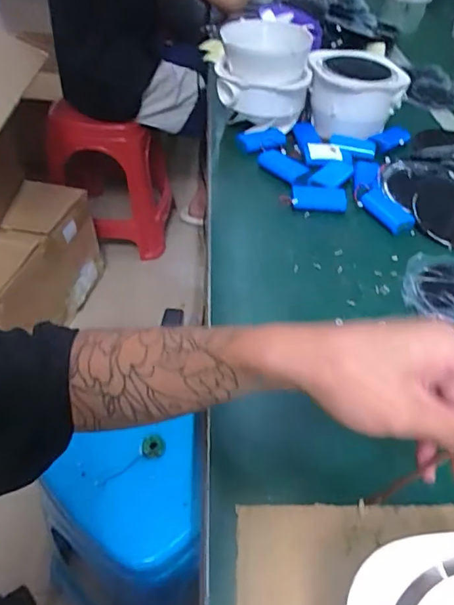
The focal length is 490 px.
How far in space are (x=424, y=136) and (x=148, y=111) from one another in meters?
0.958

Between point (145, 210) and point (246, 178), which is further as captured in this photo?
point (145, 210)

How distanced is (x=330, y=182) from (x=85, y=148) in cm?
111.4

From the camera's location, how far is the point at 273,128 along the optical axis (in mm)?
734

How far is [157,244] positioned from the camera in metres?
1.683

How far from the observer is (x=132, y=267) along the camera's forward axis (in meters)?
1.765

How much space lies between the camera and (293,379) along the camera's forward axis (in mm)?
269

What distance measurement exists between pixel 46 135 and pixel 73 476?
1.190 metres

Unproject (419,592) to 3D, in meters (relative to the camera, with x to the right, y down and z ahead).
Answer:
(0.088, 0.129, 0.217)

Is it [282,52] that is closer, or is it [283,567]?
[283,567]

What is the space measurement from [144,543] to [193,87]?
1.287 metres

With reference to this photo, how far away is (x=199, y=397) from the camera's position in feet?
1.070

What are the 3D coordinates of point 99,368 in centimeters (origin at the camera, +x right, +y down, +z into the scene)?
(-8.3, 4.2, 34.9)

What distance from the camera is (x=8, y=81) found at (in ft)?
4.086

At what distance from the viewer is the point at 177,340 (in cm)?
32.2

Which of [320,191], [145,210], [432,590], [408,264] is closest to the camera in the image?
[432,590]

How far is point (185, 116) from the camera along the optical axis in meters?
1.557

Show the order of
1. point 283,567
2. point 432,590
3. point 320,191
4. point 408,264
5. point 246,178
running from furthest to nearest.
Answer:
point 246,178, point 320,191, point 408,264, point 283,567, point 432,590

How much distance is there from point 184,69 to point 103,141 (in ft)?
1.080

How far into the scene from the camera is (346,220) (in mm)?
601

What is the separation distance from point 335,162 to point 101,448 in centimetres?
52.5

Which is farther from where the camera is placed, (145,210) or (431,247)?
(145,210)

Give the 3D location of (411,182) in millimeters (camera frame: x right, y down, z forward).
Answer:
(262, -173, 650)
